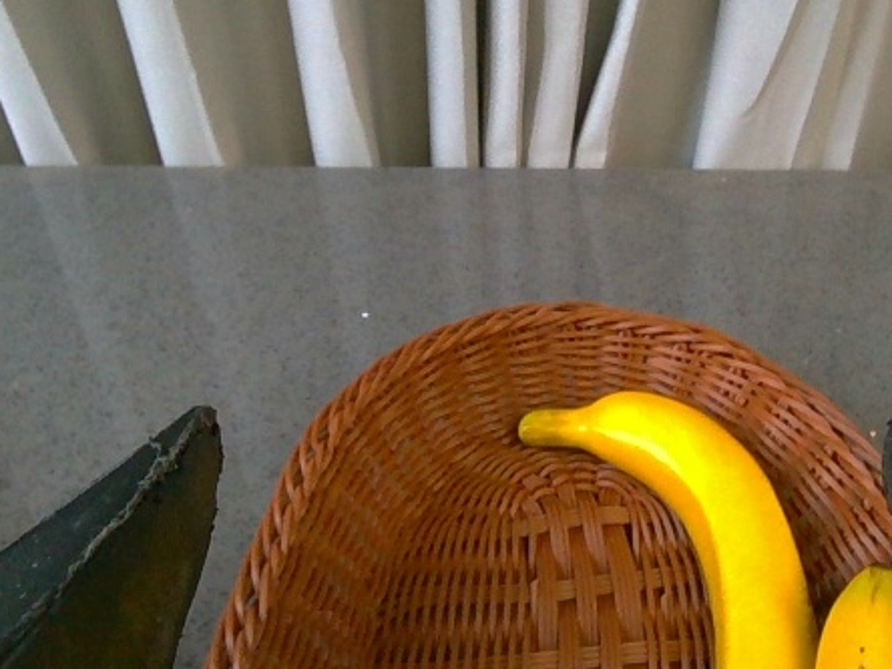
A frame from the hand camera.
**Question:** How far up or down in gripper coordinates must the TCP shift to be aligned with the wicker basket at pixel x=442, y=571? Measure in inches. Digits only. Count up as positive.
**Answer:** -8.5

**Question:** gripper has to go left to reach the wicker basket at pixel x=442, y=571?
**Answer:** yes

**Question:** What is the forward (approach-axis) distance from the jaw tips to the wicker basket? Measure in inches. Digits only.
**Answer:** 5.9

